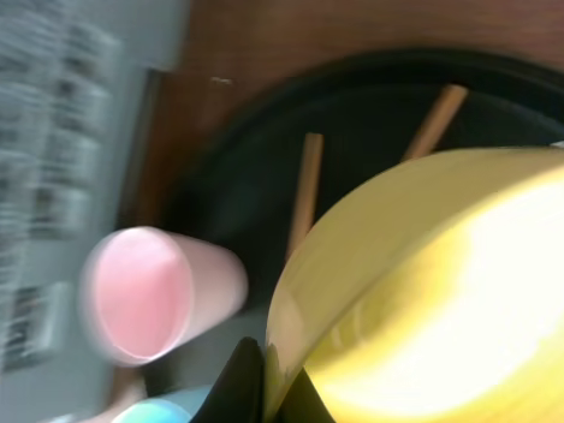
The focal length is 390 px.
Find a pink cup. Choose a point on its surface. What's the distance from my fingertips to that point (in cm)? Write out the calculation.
Where the fingertips would meet: at (262, 358), depth ≈ 9.5 cm
Pink cup: at (135, 302), depth ≈ 24.7 cm
Ahead = object depth - fingertip depth = 24.7 - 9.5 = 15.2 cm
Right of the fingertips ≈ -8.1 cm
Down from the fingertips ≈ 2.0 cm
Total distance = √(ahead² + right² + down²) = √(15.2² + (-8.1)² + 2.0²) = 17.3 cm
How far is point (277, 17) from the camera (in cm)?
30.7
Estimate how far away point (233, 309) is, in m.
0.284
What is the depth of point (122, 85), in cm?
30.9
